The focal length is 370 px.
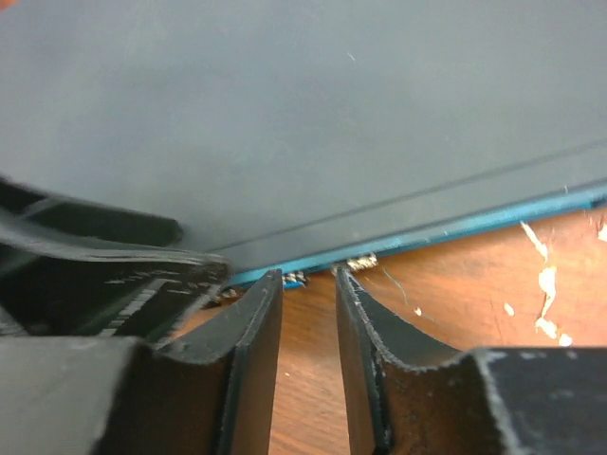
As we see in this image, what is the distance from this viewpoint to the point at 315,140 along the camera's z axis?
0.637 feet

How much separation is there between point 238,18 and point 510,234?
0.200 m

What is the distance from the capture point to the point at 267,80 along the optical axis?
211mm

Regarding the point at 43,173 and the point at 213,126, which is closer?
the point at 213,126

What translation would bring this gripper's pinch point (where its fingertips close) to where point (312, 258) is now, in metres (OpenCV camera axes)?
(0.002, -0.006, 0.036)

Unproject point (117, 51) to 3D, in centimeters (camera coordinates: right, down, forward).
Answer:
(-13.8, -12.9, 26.2)

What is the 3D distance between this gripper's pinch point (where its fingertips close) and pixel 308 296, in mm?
82

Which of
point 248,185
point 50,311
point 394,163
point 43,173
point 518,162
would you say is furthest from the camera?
point 43,173

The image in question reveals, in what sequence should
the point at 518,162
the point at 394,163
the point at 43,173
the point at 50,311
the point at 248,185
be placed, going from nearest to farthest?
the point at 50,311, the point at 518,162, the point at 394,163, the point at 248,185, the point at 43,173

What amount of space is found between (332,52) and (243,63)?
2.20 inches

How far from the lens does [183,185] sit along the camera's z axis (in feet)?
0.731

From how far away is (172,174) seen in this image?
0.228 meters

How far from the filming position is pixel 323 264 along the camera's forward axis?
18.5 centimetres

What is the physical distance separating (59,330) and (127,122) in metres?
0.167

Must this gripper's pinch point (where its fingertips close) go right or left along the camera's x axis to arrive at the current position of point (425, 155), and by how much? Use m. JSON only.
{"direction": "right", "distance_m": 0.054}

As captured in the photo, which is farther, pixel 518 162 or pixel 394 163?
pixel 394 163

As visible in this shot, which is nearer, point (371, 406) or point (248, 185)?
point (371, 406)

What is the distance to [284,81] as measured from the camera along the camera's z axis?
0.207 m

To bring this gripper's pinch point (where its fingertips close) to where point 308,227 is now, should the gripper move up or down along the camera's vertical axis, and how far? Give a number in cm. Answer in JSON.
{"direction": "up", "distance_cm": 2.1}

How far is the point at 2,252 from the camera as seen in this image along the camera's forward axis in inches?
4.12

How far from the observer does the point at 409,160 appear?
17.4 cm

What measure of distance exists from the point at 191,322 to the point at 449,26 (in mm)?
225

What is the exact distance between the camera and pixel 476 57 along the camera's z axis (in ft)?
0.554

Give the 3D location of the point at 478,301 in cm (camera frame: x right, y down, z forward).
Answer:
(8.7, 3.6, 19.3)

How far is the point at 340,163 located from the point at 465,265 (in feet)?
0.282

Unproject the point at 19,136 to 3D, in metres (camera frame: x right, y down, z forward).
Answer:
(-0.232, -0.078, 0.293)
